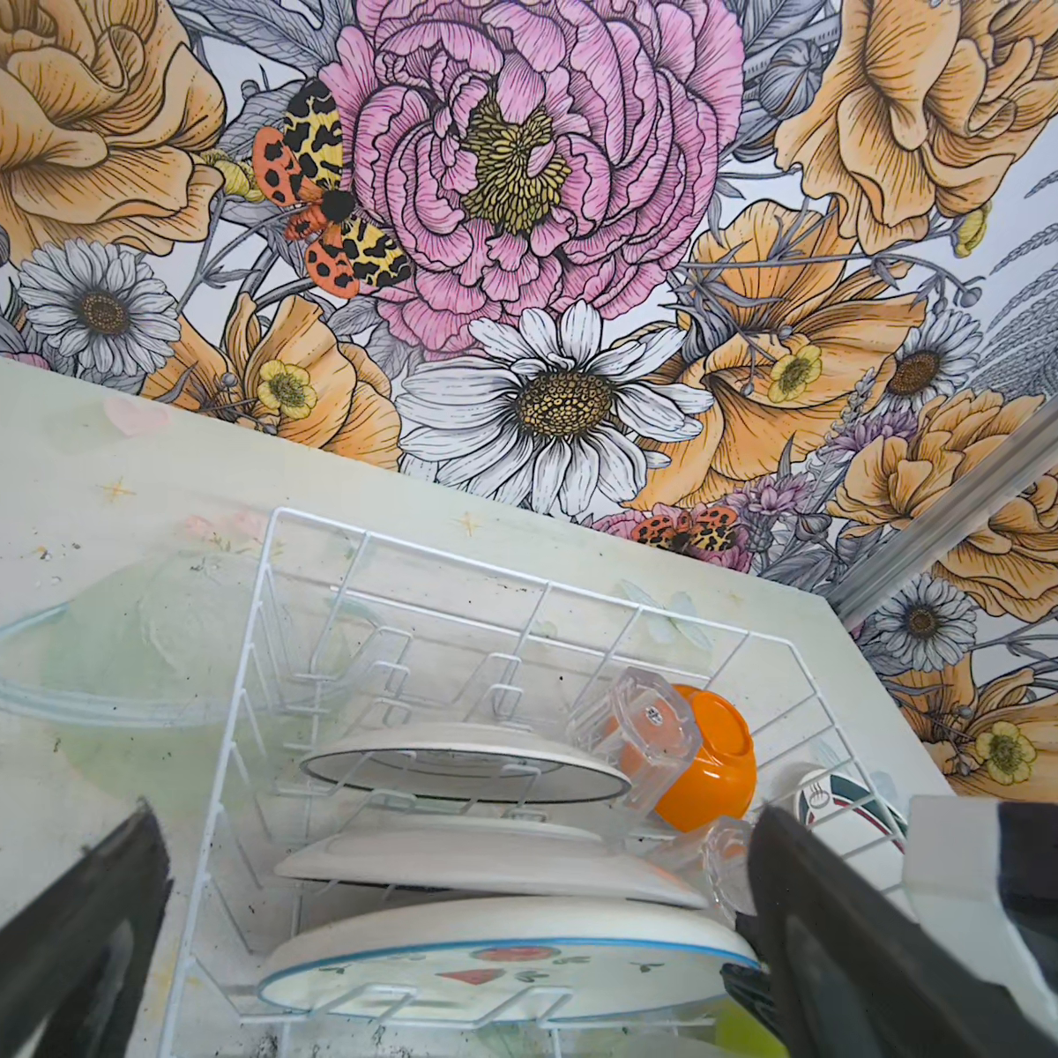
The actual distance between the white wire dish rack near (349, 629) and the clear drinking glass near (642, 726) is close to 23.3 cm.
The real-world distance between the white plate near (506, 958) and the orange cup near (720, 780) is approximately 29.2 cm.
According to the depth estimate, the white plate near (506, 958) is 21.4 cm from the camera.
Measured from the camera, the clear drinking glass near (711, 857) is 33.3 cm away.
